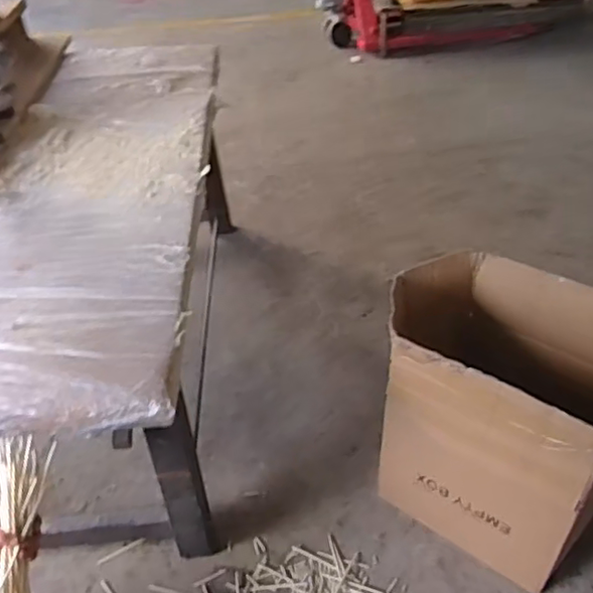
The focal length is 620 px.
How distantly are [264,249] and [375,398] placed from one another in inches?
39.86

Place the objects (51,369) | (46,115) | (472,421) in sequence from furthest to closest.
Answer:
(46,115) → (472,421) → (51,369)

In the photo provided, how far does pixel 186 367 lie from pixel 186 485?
70.1cm

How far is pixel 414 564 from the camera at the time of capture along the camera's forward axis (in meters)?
1.51

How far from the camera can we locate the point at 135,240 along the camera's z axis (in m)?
1.56

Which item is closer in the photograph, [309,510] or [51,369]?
[51,369]

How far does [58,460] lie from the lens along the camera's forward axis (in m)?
1.93

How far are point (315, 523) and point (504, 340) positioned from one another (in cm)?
77.1

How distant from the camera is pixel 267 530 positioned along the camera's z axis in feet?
5.69

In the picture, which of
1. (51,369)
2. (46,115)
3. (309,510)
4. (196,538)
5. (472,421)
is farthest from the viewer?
(46,115)

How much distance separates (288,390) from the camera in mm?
2161

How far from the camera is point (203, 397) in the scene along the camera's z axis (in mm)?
1997

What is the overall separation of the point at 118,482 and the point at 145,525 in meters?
0.28

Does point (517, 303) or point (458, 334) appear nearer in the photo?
point (517, 303)

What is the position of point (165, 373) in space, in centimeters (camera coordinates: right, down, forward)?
(-24.4, 15.3, 117.0)

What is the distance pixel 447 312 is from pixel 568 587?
816mm

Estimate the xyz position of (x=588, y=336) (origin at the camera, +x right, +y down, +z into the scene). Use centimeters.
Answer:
(76.5, 11.3, 156.4)

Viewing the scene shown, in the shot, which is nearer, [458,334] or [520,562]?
[520,562]

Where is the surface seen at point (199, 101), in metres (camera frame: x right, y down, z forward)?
(-0.305, -0.608, 2.149)

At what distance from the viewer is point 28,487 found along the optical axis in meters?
1.23

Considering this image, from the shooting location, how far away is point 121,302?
4.469 ft

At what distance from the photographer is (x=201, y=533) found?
1588 millimetres

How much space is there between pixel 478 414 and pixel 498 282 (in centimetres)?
46.4
